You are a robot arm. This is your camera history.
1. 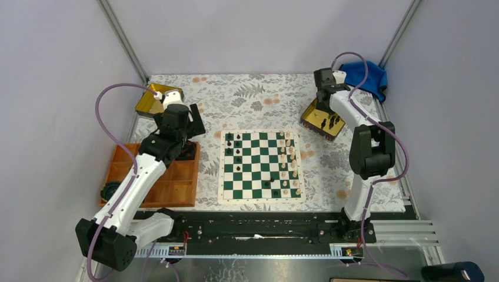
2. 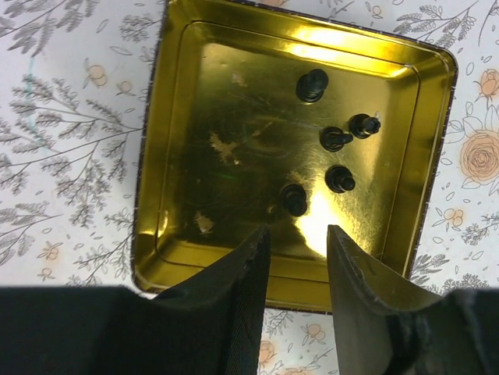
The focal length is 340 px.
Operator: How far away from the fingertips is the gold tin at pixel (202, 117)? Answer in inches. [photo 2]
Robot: 5.0 inches
